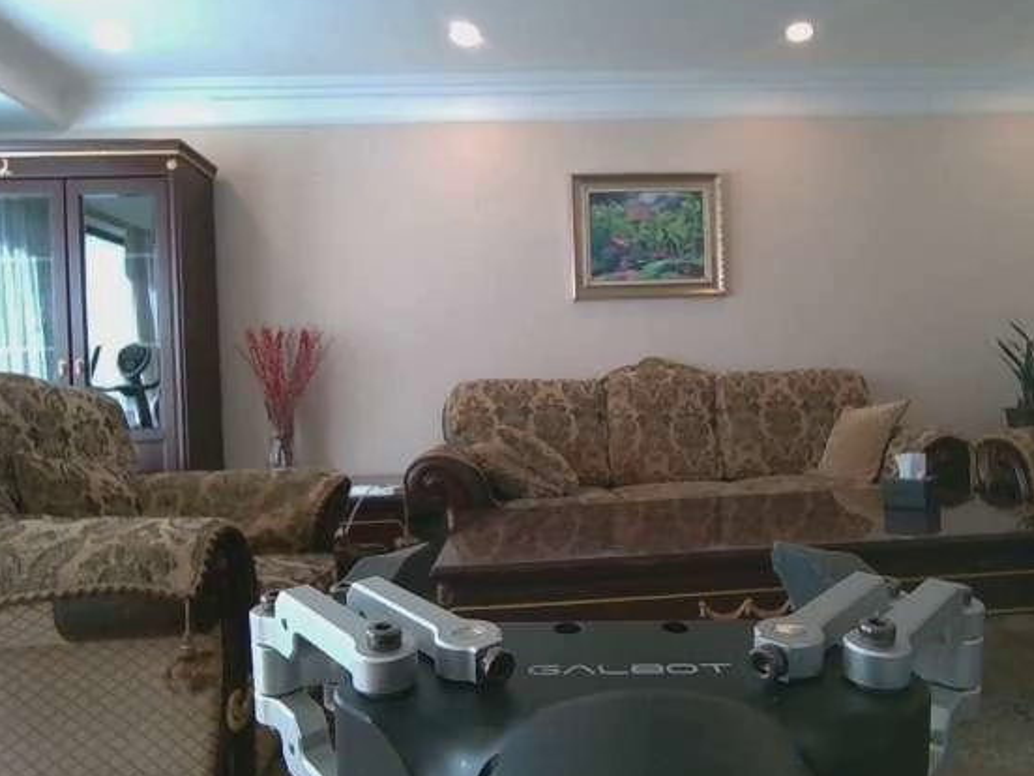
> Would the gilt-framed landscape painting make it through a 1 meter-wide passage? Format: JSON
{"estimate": true}
